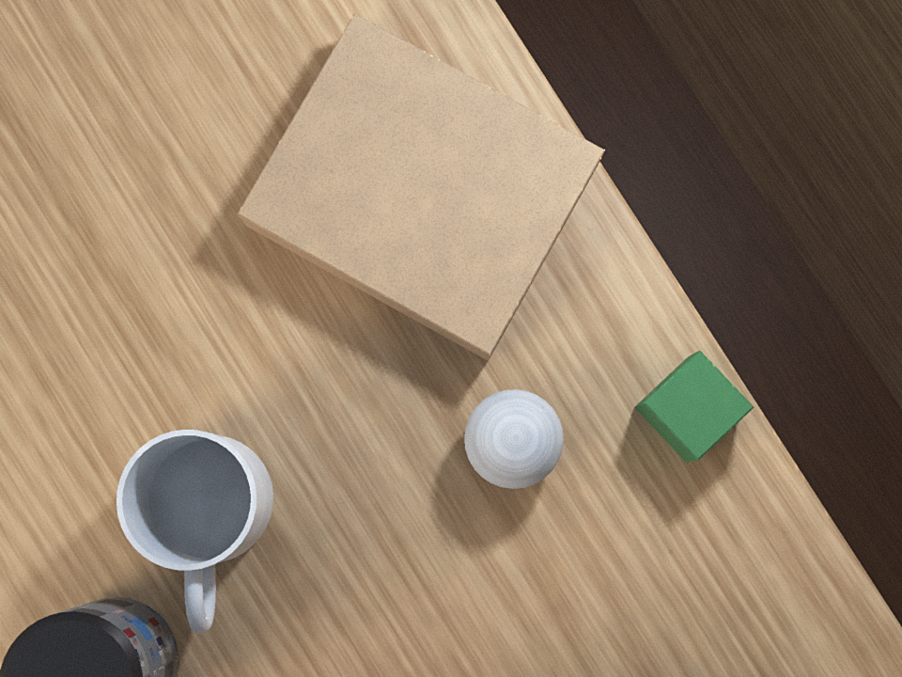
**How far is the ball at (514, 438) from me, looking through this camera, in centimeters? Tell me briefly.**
Estimated at 81.7 cm.

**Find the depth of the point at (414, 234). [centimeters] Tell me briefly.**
The depth is 84.6 cm.

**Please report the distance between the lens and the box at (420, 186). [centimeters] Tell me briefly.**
Estimated at 84.9 cm.

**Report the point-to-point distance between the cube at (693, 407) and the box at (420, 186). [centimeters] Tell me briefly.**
They're about 20.0 cm apart.

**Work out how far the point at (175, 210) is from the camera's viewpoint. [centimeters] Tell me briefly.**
It's roughly 88.8 cm from the lens.

